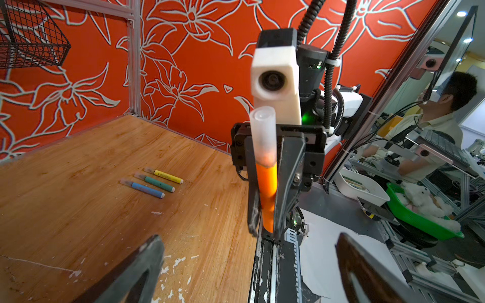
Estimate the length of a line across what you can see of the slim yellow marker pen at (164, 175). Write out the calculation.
Real size ≈ 14.1 cm
Opposite edges: (144, 168), (183, 182)
Size in pixels = √((183 − 144)² + (182 − 168)²) = 41 px
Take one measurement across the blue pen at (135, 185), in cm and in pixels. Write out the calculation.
Real size ≈ 14.1 cm
Opposite edges: (120, 180), (164, 196)
Size in pixels = √((164 − 120)² + (196 − 180)²) = 47 px
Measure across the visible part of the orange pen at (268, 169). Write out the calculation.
Real size ≈ 1.4 cm
Opposite edges: (256, 170), (276, 169)
Size in pixels = √((276 − 256)² + (170 − 169)²) = 20 px
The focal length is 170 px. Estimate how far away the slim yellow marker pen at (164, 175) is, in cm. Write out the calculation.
Depth = focal length × real size ÷ size in pixels = 170 × 14.1 ÷ 41 = 58.5 cm
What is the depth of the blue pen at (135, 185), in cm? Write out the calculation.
Depth = focal length × real size ÷ size in pixels = 170 × 14.1 ÷ 47 = 51.0 cm
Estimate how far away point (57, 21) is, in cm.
48.2
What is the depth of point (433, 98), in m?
0.480
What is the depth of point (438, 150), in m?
0.489
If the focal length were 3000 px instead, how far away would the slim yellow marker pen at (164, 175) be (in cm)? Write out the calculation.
Depth = focal length × real size ÷ size in pixels = 3000 × 14.1 ÷ 41 = 1031.7 cm
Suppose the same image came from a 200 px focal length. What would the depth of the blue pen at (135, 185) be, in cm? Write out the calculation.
Depth = focal length × real size ÷ size in pixels = 200 × 14.1 ÷ 47 = 60.0 cm
